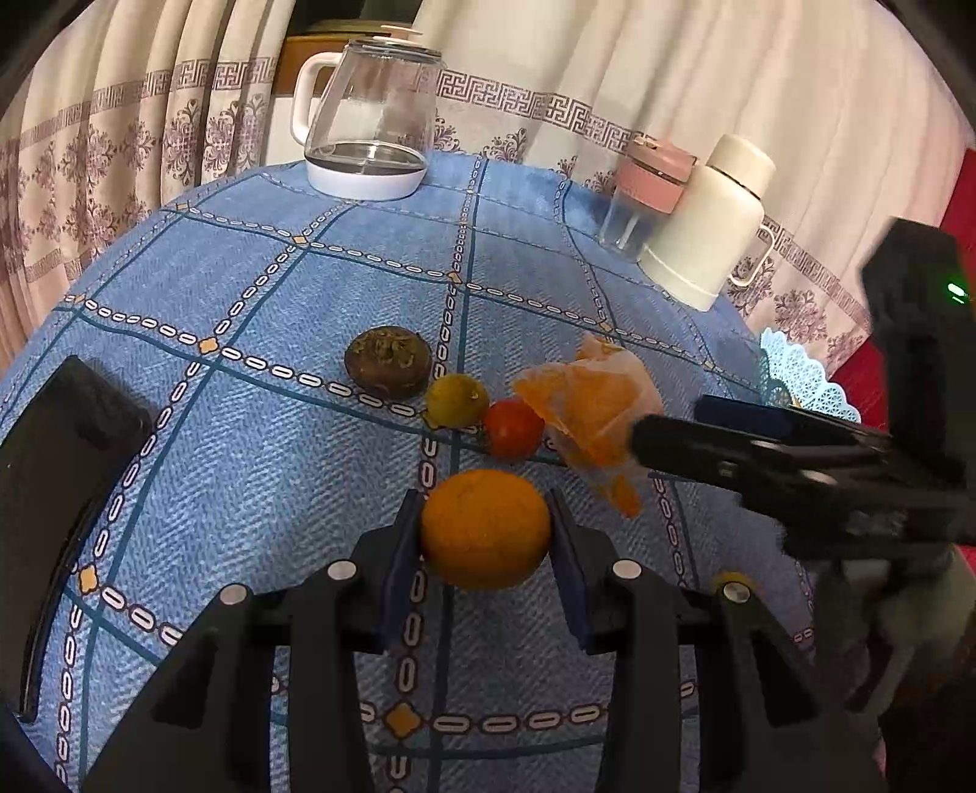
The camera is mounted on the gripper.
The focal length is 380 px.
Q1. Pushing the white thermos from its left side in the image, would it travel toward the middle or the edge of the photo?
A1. The edge.

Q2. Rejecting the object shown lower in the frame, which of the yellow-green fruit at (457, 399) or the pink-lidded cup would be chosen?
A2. The pink-lidded cup.

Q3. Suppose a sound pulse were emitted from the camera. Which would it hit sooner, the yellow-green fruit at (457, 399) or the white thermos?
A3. The yellow-green fruit.

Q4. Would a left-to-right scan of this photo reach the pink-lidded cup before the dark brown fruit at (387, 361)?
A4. No.

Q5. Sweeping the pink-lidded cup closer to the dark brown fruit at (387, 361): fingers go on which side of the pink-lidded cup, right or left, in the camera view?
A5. Right.

